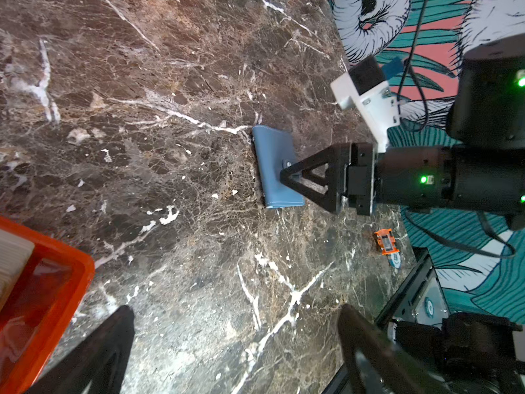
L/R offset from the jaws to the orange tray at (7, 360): 13.9 centimeters to the left
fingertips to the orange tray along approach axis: 1.8 centimeters
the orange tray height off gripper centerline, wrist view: 6.2 centimeters down
